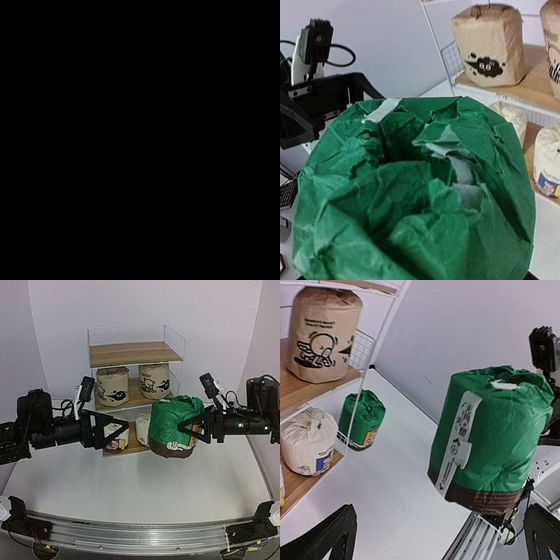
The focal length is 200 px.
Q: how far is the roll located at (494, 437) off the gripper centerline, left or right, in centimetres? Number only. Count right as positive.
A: +4.1
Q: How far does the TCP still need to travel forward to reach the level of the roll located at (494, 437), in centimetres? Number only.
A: 6.7
